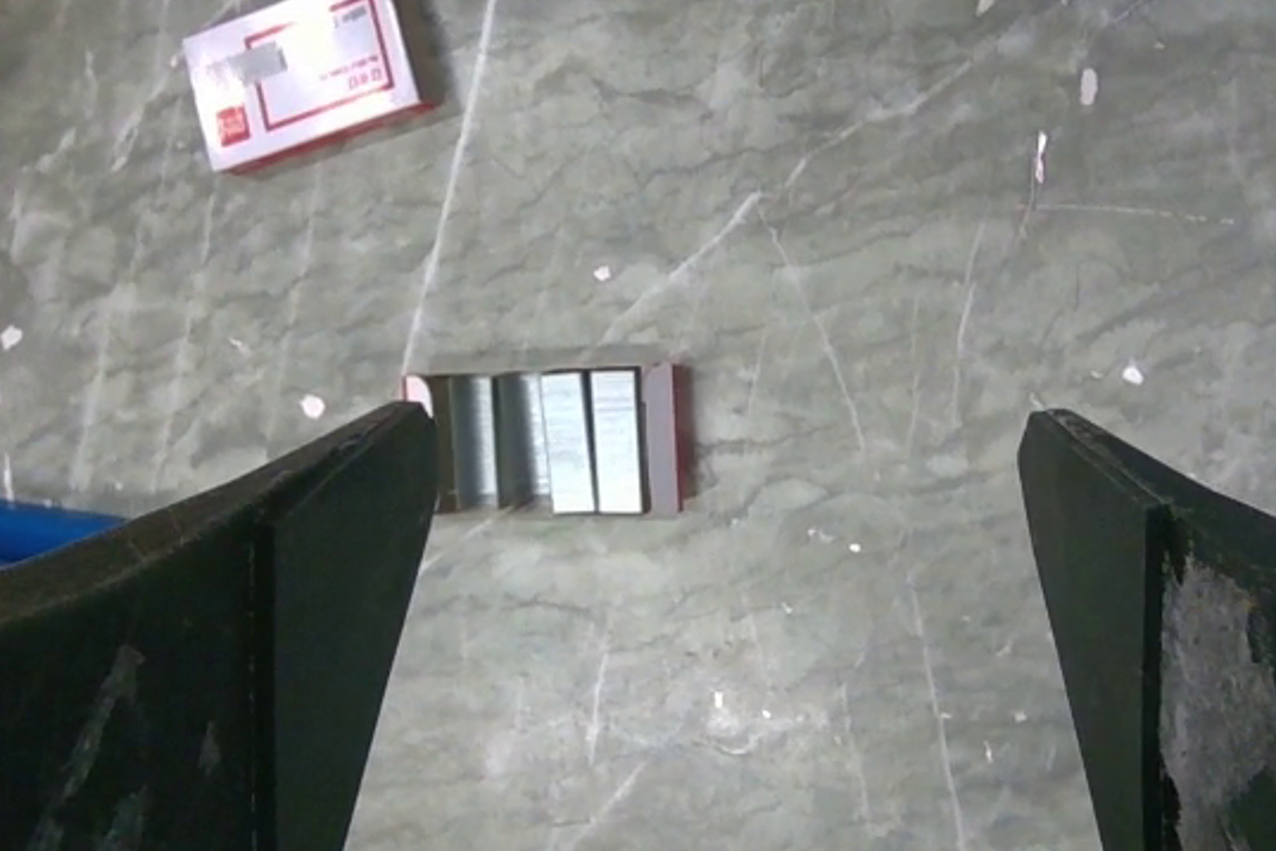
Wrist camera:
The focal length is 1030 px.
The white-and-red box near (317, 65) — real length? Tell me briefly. Roughly 6.9 centimetres at its longest.
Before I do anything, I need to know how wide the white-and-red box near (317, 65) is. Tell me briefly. I'd say 3.9 centimetres.
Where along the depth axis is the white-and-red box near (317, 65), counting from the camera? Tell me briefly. The depth is 27.7 centimetres.
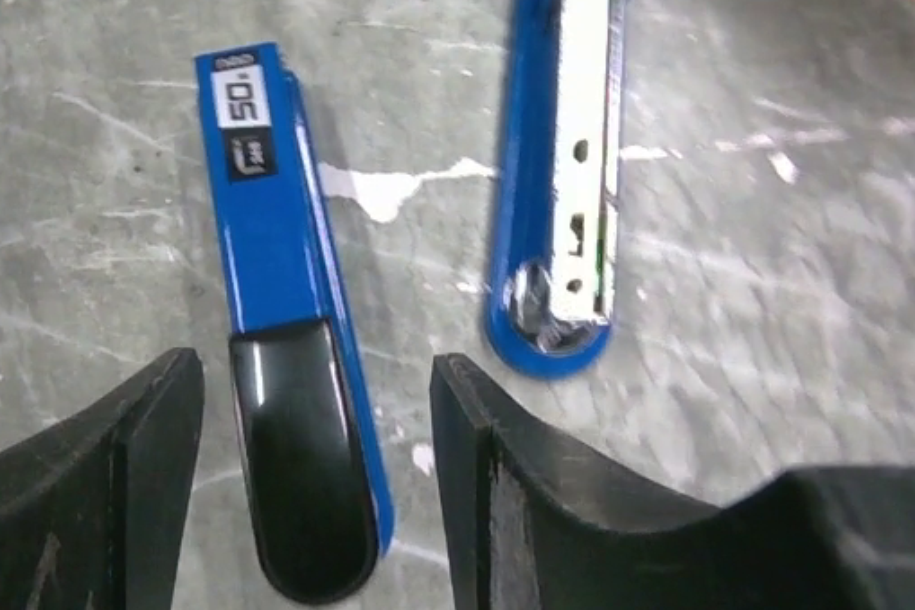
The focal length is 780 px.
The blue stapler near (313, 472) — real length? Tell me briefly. Roughly 14.1 centimetres at its longest.
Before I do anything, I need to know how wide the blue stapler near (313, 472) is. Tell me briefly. I'd say 2.8 centimetres.
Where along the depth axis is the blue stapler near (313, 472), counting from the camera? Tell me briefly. The depth is 17.2 centimetres.
